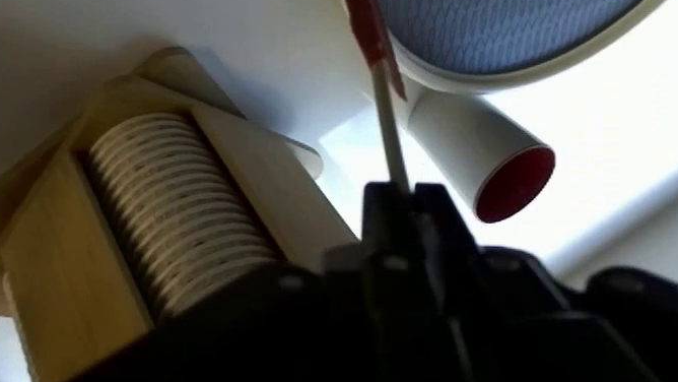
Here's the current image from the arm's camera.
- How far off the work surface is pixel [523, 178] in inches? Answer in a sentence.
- It's 3.6 inches up.
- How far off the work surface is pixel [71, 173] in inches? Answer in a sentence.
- It's 1.9 inches up.
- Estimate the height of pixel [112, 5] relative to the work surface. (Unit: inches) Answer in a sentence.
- It's 0.0 inches up.
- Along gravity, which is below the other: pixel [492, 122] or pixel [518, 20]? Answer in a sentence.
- It's pixel [518, 20].
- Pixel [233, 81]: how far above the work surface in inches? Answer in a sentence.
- Its height is 0.0 inches.
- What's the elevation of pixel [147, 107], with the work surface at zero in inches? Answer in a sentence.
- Its height is 1.1 inches.
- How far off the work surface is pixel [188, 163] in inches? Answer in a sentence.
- It's 3.1 inches up.
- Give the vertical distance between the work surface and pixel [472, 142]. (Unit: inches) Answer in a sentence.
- Its height is 2.7 inches.
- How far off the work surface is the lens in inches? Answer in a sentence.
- It's 15.9 inches up.
